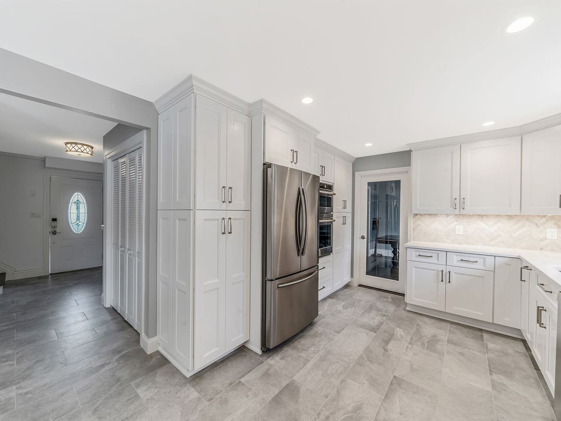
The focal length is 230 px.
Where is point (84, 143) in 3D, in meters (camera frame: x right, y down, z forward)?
(-3.36, -1.14, 3.76)

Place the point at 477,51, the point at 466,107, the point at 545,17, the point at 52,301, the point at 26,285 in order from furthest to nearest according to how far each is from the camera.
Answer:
the point at 26,285 > the point at 52,301 > the point at 466,107 > the point at 477,51 > the point at 545,17

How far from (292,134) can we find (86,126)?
9.24 feet

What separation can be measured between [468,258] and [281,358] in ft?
8.68

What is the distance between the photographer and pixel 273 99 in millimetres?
2304

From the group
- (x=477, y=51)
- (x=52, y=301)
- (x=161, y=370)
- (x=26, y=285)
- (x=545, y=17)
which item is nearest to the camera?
(x=545, y=17)

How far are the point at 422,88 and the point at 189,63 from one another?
1.98 metres

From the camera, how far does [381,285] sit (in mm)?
4445

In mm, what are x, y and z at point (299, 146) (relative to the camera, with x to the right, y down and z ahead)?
(222, -800, 2931)

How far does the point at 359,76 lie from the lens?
193 centimetres

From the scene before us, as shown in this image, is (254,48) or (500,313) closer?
(254,48)

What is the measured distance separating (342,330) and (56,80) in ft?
12.2

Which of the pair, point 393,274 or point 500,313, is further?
point 393,274

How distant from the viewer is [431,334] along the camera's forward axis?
2.88m

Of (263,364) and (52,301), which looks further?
(52,301)

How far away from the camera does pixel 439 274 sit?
3299 mm

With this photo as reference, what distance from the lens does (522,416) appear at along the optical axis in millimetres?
1764

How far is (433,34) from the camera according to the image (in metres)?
1.49

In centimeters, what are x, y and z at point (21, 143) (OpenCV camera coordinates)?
(-453, -117, 379)

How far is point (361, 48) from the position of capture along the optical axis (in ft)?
5.24

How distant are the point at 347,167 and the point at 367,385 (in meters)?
3.45

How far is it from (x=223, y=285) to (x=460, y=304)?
306cm

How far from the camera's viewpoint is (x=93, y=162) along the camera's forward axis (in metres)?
5.25
